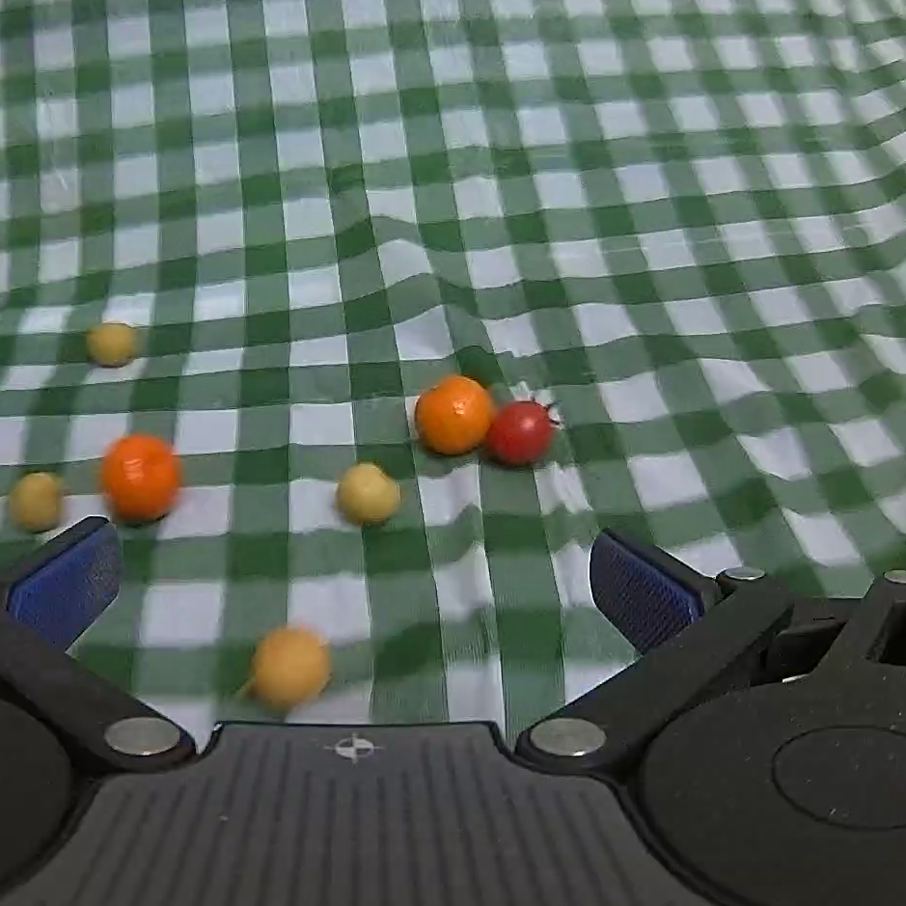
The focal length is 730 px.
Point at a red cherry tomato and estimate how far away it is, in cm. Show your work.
Pixel: (520, 431)
Edge pixels: (509, 467), (531, 400)
Apparent size = √((531 − 509)² + (467 − 400)²) = 71 px
Real size ≈ 3.3 cm
Depth = focal length × real size / apparent size = 730 × 3.3 / 71 = 33.9 cm
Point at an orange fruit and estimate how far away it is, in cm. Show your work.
Pixel: (141, 477)
Edge pixels: (141, 434), (141, 524)
Apparent size = 524 − 434 = 90 px
Real size ≈ 4.1 cm
Depth = focal length × real size / apparent size = 730 × 4.1 / 90 = 33.3 cm
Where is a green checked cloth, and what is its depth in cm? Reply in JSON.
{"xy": [462, 50], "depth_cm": 51.0}
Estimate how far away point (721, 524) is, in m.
0.287
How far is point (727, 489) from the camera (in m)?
0.301
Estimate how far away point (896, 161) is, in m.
0.437
